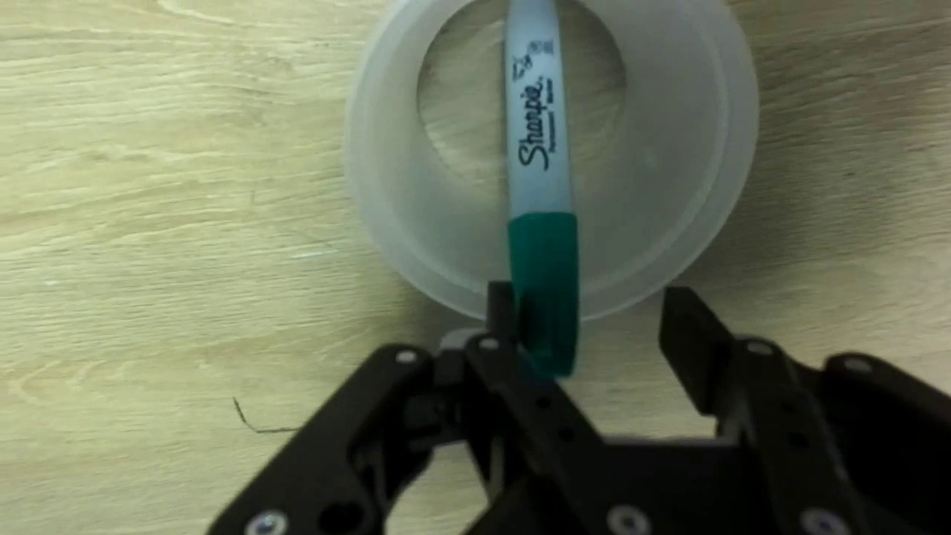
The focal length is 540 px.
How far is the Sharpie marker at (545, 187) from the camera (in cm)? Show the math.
Physical span: about 2.1 cm
Opposite edges: (508, 189), (571, 187)
Span in the image = sqrt((571 - 508)^2 + (189 - 187)^2) = 63 px
Depth = focal length * physical span / span in the image = 540 * 2.1 / 63 = 18.0 cm
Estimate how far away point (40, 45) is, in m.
0.20
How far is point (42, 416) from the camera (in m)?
0.28
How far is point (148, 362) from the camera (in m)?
0.27
